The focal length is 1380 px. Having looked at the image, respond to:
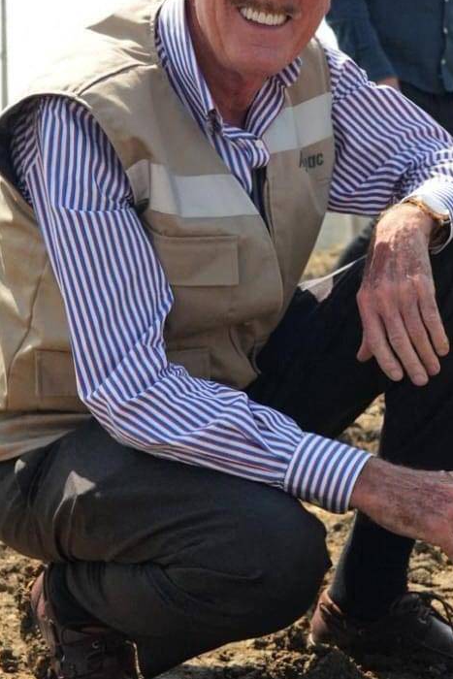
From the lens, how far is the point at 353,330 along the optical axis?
296cm

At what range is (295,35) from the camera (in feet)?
9.03

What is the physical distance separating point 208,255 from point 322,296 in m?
0.50

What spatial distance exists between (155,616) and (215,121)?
958mm

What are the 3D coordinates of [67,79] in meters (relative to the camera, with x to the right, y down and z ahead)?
(-0.29, -0.48, 2.59)

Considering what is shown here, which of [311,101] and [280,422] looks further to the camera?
[311,101]

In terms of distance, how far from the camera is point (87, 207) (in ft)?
8.18

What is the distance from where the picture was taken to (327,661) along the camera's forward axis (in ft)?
9.31

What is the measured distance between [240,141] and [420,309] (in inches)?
19.5

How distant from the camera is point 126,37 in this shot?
2777 mm

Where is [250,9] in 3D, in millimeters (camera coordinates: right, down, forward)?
(48, -634, 2702)

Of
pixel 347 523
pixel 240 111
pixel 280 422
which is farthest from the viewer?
pixel 347 523

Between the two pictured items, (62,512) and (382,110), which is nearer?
(62,512)

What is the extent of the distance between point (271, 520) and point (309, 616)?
934 millimetres

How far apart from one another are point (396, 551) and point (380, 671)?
0.26 metres

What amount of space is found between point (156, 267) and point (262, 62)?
0.50 m

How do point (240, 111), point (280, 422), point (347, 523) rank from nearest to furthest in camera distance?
1. point (280, 422)
2. point (240, 111)
3. point (347, 523)

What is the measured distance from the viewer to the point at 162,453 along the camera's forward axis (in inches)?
96.5

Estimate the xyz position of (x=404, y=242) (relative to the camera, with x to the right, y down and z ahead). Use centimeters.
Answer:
(35, -19, 269)

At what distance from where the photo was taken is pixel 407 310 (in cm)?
261

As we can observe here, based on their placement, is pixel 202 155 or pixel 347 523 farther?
pixel 347 523

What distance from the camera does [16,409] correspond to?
9.03 ft

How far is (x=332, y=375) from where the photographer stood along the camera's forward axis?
2966 millimetres
